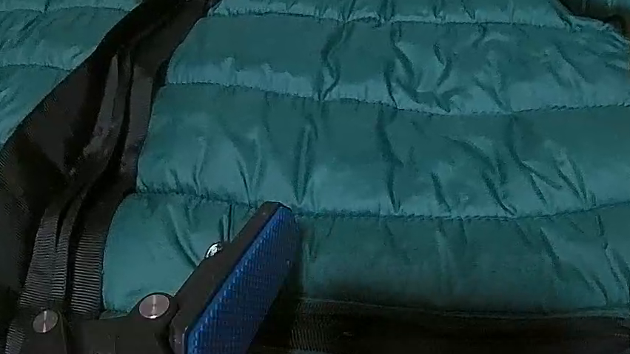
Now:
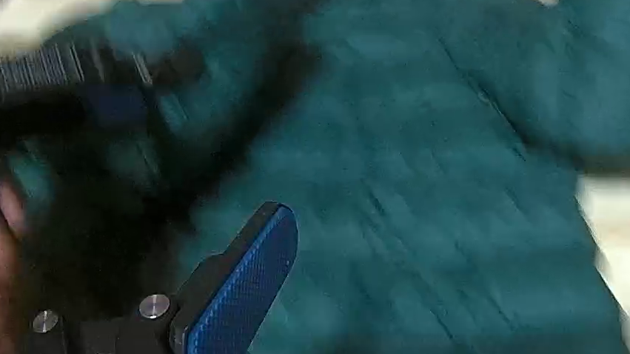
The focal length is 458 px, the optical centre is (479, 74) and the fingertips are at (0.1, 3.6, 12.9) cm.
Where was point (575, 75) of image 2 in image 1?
out of view
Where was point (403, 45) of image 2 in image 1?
out of view
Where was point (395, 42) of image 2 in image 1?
out of view
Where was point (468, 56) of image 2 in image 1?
out of view
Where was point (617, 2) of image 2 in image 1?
out of view
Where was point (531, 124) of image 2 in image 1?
out of view
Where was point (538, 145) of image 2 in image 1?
[581, 6]
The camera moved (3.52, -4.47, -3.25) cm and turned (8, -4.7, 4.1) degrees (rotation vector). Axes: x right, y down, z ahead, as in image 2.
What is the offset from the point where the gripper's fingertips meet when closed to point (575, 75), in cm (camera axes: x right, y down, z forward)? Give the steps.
Match in image 1: out of view, so can't triangulate
Depth by eye ≈ 25.8 cm
Right of the camera = (x − centre x) × depth / focal length = (575 − 479) × 25.8 / 458 = 5.4 cm
Down from the camera = (y − centre y) × depth / focal length = (75 − 74) × 25.8 / 458 = 0.1 cm
Offset = (right, down, depth) − fingertips = (5.4, 0.1, 25.8) − (0.1, 3.6, 12.9) = (5.3, -3.5, 12.9) cm
Is that point where the fingertips would close? no
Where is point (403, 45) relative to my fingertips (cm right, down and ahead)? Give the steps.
Match in image 1: out of view, so can't triangulate
Depth by eye ≈ 33.4 cm
Right of the camera = (x − centre x) × depth / focal length = (403 − 479) × 33.4 / 458 = -5.5 cm
Down from the camera = (y − centre y) × depth / focal length = (45 − 74) × 33.4 / 458 = -2.1 cm
Offset = (right, down, depth) − fingertips = (-5.5, -2.1, 33.4) − (0.1, 3.6, 12.9) = (-5.6, -5.7, 20.5) cm
Is that point where the fingertips would close? no
